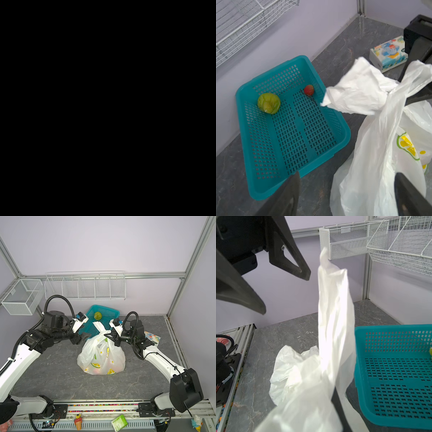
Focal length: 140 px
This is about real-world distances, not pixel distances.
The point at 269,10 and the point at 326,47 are 15.2 inches apart.
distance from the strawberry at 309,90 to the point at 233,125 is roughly 11.8 inches
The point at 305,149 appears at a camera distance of 18.4 inches.
